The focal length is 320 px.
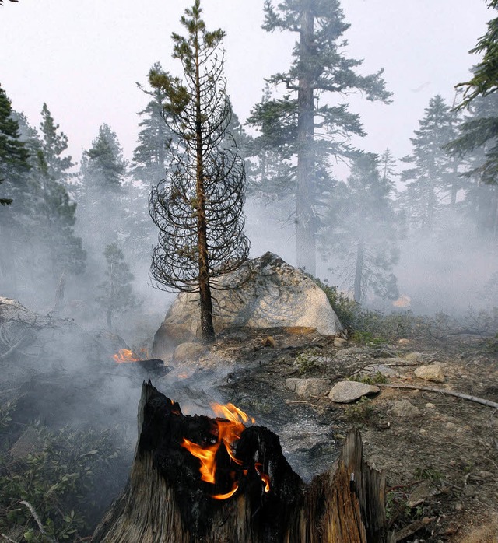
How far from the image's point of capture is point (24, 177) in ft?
75.0

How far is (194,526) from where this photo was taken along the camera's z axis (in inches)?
97.6

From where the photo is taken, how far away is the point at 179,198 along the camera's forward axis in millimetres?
10305

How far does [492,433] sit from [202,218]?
8.55m

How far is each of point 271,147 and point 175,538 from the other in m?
22.1

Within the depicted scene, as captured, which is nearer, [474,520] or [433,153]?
[474,520]

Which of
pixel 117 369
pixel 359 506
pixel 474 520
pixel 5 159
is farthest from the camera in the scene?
pixel 5 159

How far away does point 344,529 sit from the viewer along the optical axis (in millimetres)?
2340

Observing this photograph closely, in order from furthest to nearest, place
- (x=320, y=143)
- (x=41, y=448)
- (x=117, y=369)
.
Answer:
1. (x=320, y=143)
2. (x=117, y=369)
3. (x=41, y=448)

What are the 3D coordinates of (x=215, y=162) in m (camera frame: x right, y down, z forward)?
(-1.08, -3.47, 10.08)

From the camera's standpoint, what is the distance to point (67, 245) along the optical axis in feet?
82.2

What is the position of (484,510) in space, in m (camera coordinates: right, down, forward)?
(2.35, 2.38, 3.16)

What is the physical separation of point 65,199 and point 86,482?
24.6 meters

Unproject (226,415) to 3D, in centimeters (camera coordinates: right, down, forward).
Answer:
(-37, 235, 517)

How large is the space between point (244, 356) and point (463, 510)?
22.7 feet

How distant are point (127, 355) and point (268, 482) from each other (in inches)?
337

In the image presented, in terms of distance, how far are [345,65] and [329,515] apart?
23708 mm

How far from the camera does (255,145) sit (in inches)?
845

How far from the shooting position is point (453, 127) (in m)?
40.7

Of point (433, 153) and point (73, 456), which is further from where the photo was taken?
point (433, 153)

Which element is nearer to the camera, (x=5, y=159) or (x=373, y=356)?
(x=373, y=356)

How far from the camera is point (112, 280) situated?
74.5ft

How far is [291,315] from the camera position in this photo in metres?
11.4
